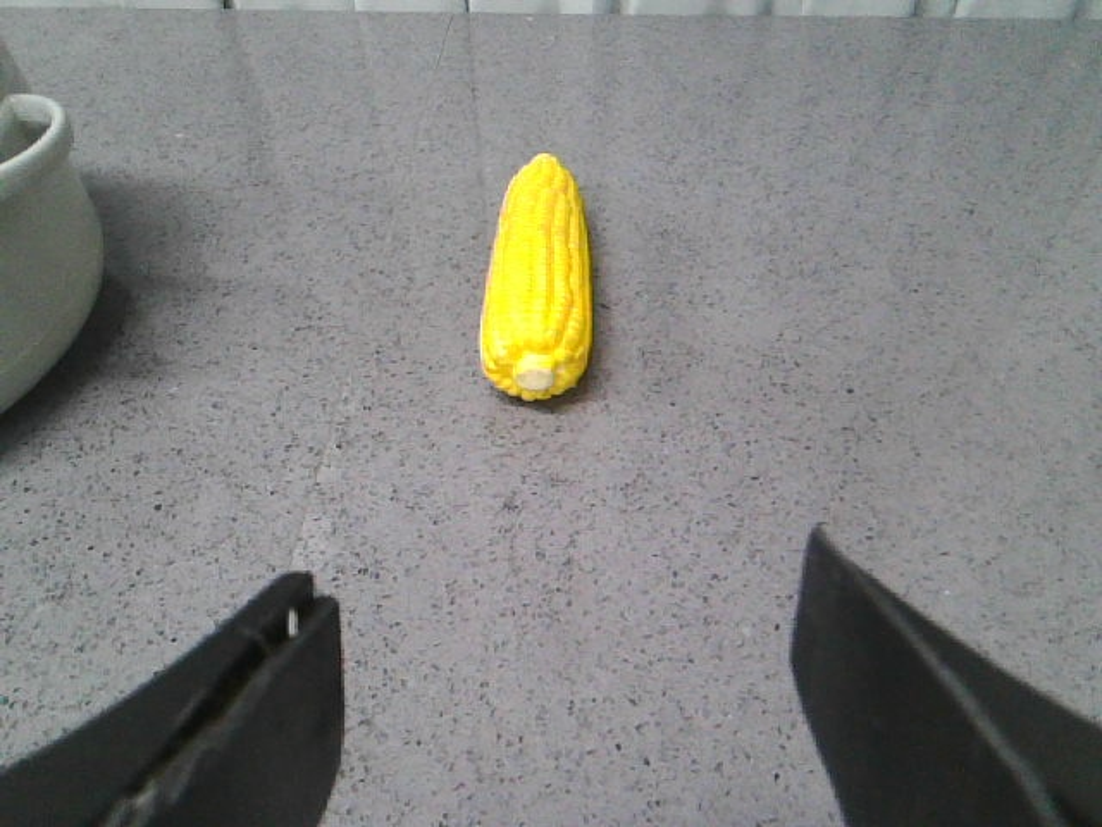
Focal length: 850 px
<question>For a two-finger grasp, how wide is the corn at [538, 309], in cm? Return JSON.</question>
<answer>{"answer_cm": 4.8}</answer>
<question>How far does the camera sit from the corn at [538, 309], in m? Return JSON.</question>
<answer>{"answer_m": 0.369}</answer>
